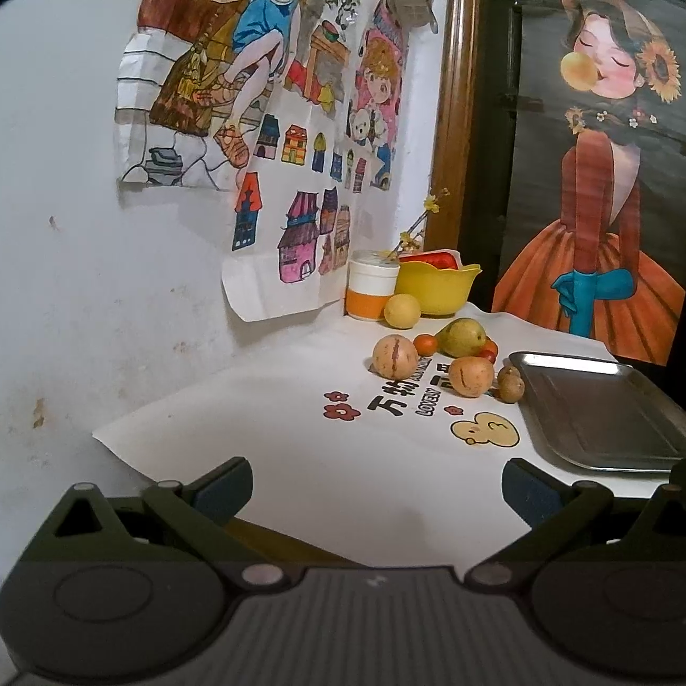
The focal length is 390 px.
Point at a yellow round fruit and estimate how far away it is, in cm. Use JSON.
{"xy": [401, 310], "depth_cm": 60.2}
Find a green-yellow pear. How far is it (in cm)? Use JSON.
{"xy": [461, 336], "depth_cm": 49.0}
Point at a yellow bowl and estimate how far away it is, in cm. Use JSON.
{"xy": [437, 288], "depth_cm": 67.4}
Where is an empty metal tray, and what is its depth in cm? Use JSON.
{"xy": [611, 412], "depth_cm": 38.5}
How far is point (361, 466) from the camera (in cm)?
25.8
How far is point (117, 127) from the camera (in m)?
0.184
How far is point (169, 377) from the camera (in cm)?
30.6
